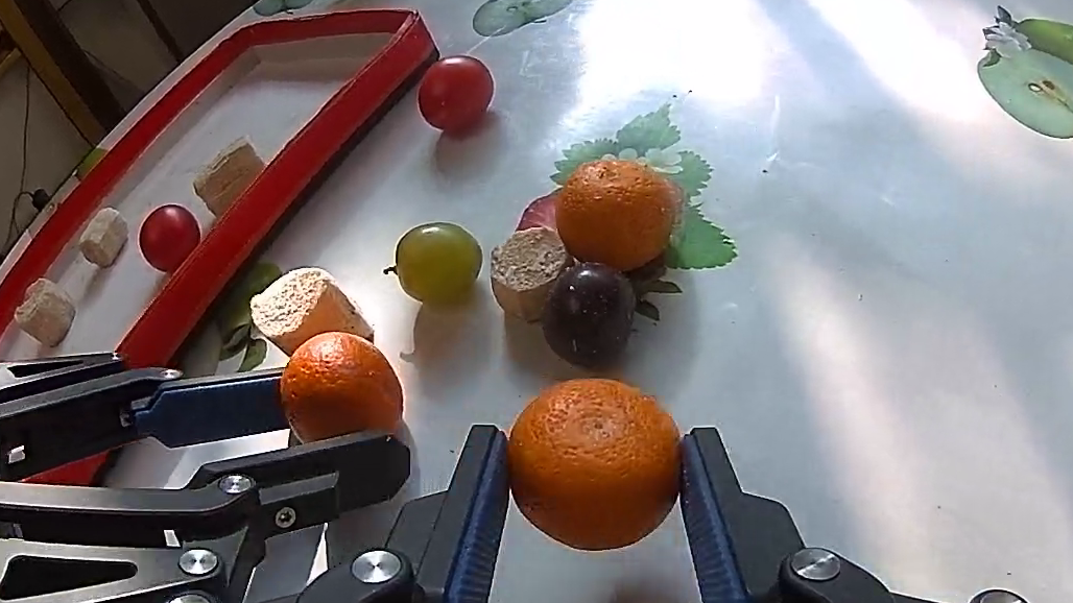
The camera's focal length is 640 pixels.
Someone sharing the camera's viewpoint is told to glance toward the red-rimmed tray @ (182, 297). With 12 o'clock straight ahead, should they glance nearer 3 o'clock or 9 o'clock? 9 o'clock
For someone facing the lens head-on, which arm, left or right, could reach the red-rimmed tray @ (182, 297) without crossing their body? Right
